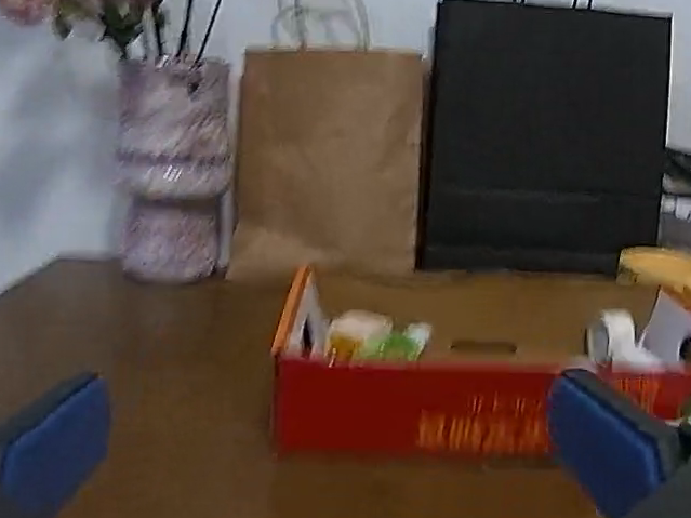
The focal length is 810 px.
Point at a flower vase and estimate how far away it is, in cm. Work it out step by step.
Position in the image: (176, 147)
Edges: (119, 171), (231, 171)
Apparent span = 231 − 119 = 112 px
Actual span ≈ 12.3 cm
Depth = focal length × actual span ÷ apparent span = 810 × 12.3 ÷ 112 = 89.0 cm
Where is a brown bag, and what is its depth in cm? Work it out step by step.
Position in the image: (327, 151)
Edges: (239, 123), (420, 134)
Apparent span = √((420 − 239)² + (134 − 123)²) = 181 px
Actual span ≈ 20.7 cm
Depth = focal length × actual span ÷ apparent span = 810 × 20.7 ÷ 181 = 92.6 cm
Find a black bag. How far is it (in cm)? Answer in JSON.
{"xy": [543, 161], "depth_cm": 83.3}
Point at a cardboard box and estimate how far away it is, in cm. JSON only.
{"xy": [507, 332], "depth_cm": 70.1}
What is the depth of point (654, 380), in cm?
46.8
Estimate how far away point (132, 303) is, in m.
0.779
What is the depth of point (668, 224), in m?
0.838
